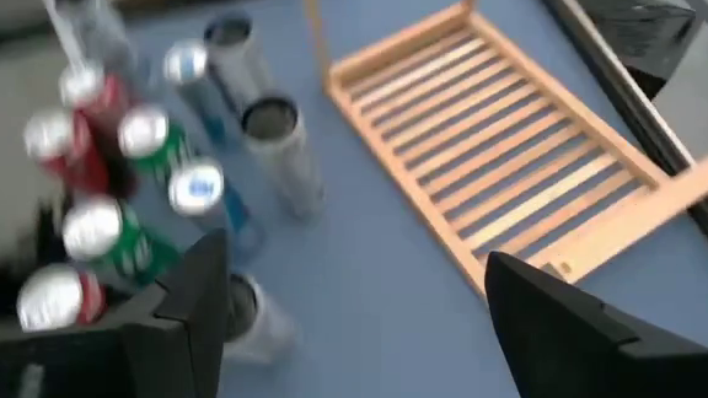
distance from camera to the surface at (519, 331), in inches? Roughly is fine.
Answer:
4
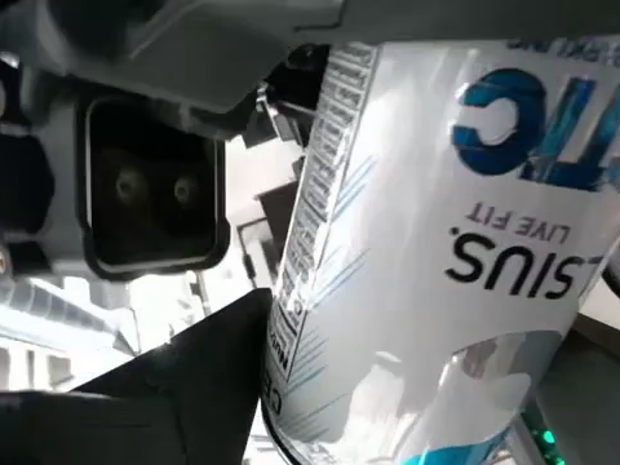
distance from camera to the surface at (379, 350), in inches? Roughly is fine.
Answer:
3
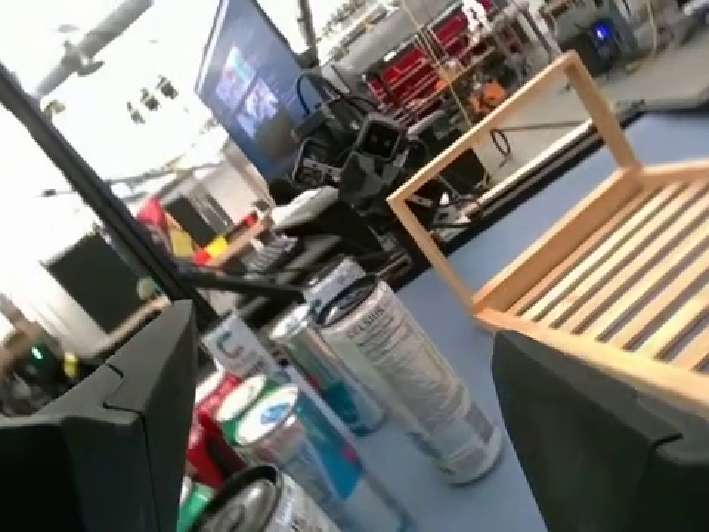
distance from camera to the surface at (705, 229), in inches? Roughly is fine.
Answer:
15
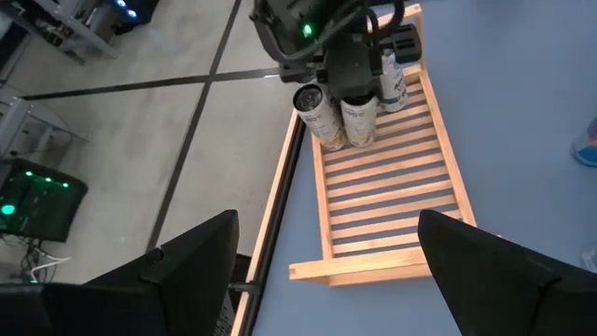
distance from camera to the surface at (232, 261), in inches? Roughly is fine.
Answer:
4
